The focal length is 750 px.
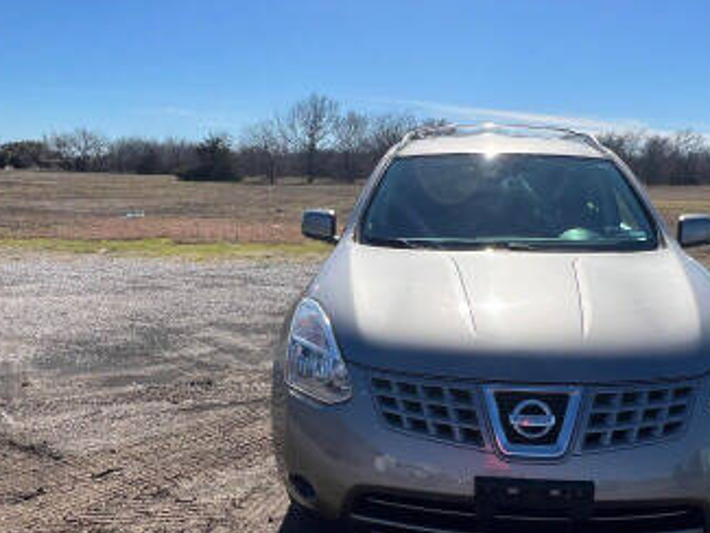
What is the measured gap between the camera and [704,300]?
9.42 feet

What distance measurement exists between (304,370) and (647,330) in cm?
123

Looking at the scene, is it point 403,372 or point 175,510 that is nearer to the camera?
point 403,372

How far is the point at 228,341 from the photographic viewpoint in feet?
22.6

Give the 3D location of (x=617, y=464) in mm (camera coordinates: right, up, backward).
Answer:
(827, -622, -2255)

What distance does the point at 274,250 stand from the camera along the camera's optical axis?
49.2ft

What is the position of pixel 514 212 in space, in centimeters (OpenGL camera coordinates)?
(85, 28, -395)

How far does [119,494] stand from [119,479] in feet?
0.61

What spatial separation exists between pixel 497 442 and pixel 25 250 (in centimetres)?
1368

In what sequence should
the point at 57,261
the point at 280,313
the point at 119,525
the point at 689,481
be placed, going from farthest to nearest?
the point at 57,261, the point at 280,313, the point at 119,525, the point at 689,481

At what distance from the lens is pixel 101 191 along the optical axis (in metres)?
47.7

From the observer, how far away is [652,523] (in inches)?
91.1

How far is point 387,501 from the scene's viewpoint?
2422 mm

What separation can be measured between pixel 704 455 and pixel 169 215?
24.9 meters

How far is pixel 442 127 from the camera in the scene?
541 centimetres

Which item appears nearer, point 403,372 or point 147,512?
point 403,372

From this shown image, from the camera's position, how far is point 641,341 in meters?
2.48

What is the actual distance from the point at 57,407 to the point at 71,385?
50 centimetres

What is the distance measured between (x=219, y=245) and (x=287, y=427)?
13338 mm

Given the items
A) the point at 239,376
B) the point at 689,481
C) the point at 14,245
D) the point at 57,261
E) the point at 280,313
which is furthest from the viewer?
the point at 14,245

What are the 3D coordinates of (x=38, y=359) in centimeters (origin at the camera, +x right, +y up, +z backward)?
(-251, -76, -620)

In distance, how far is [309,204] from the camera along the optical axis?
35.7m

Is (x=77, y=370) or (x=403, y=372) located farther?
(x=77, y=370)
